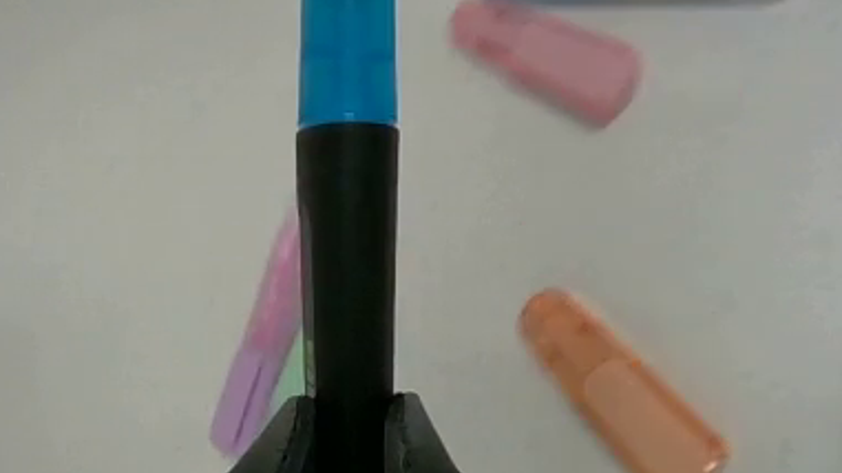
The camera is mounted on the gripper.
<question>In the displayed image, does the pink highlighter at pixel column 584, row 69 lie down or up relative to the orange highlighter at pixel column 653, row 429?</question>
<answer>Up.</answer>
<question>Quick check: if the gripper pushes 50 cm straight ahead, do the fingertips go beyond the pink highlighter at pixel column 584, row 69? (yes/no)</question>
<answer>Yes.</answer>
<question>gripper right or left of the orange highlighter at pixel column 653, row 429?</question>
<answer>Left.</answer>
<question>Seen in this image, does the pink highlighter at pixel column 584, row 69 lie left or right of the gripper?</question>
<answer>Right.</answer>
